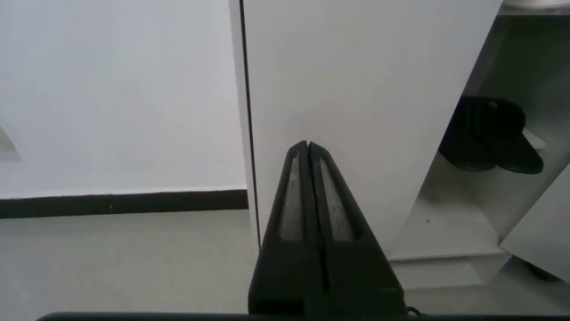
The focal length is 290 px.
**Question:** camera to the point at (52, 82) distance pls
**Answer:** 0.558 metres

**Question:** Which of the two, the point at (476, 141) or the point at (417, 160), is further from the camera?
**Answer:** the point at (476, 141)

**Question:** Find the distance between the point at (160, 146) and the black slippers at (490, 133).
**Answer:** 0.646 metres

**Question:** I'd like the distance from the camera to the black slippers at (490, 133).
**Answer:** 0.462 metres

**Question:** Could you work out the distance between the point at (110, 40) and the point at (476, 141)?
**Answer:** 0.641 metres

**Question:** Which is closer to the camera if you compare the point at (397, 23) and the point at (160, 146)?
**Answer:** the point at (397, 23)

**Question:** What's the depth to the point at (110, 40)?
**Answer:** 0.517 metres

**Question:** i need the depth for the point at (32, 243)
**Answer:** 0.718 metres

